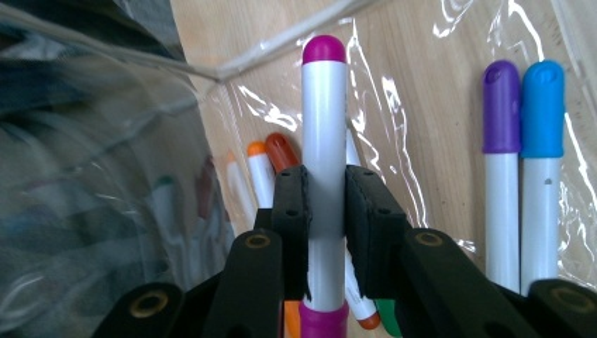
dist the purple cap @ (500, 76) to the purple marker @ (324, 313)? I need it in inches.
5.6 inches
Work out how long the purple cap @ (500, 76) is. I need it in inches.
1.8 inches
Given the purple marker @ (324, 313) and the purple cap @ (500, 76), return the one farther from the camera.
the purple cap
